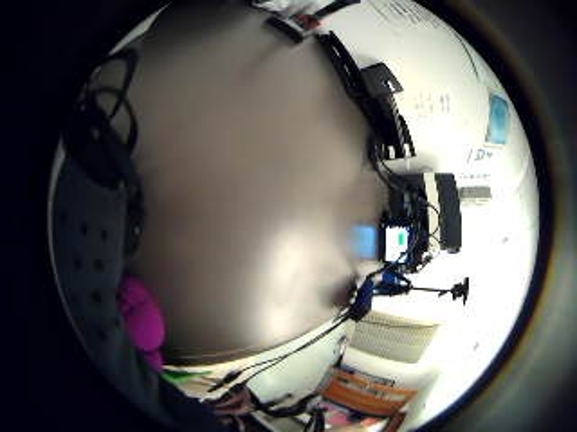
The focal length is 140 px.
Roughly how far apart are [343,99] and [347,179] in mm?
199

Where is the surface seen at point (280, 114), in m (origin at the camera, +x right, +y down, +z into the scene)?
(-0.013, -0.099, 0.124)

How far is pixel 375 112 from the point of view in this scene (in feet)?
1.05

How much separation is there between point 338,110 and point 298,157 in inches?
6.83

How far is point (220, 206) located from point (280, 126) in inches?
3.80

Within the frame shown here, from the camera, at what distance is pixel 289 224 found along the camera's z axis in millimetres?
128

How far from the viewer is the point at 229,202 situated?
0.09 meters

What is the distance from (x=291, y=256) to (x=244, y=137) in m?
0.11

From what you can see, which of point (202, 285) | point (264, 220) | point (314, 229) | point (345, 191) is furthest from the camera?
point (345, 191)

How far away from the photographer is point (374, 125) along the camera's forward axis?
0.38m

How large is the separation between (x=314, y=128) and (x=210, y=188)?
14.9cm

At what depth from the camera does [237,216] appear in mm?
94

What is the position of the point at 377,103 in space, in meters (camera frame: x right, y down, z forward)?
(0.243, -0.302, 0.283)

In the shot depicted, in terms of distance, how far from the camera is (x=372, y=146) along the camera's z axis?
31.7 centimetres

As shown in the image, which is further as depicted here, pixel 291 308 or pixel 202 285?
pixel 291 308

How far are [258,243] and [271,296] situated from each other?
5.3 centimetres

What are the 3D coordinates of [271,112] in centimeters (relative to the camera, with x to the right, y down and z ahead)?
(-2.1, -9.5, 11.6)

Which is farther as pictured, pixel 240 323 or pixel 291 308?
pixel 291 308

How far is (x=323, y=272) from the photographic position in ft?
0.54

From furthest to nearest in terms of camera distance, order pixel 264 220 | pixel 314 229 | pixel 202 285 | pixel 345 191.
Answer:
1. pixel 345 191
2. pixel 314 229
3. pixel 264 220
4. pixel 202 285

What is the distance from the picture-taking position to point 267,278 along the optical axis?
10.9 centimetres

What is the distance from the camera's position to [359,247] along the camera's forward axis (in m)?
0.25
